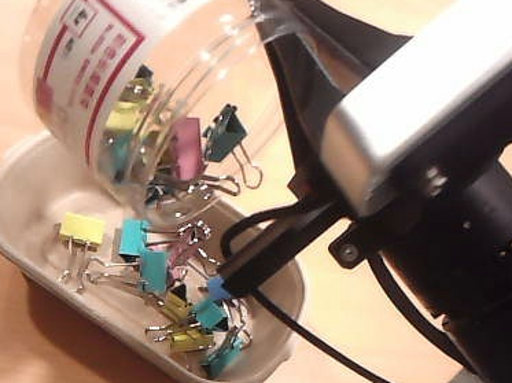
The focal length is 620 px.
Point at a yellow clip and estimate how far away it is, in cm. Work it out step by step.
Location: (85, 229)
Edge pixels: (62, 224), (103, 235)
Apparent span = sqrt((103 - 62)^2 + (235 - 224)^2) = 42 px
True span ≈ 2.5 cm
Depth = focal length * true span / apparent span = 620 * 2.5 / 42 = 36.9 cm
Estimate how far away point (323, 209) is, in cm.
23.3
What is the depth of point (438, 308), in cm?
24.6
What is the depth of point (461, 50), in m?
0.153
